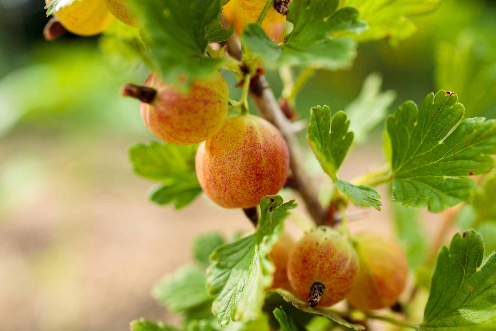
the red-blushed gooseberry located at x=243, y=162 distance from lens = 9.3 cm
the green leaf located at x=246, y=266 z distance from camera = 9.7 cm
dist the green leaf located at x=246, y=266 to the red-blushed gooseberry located at x=243, y=162 = 2.3 cm
the spot at pixel x=470, y=130 z distance from camera = 9.2 cm
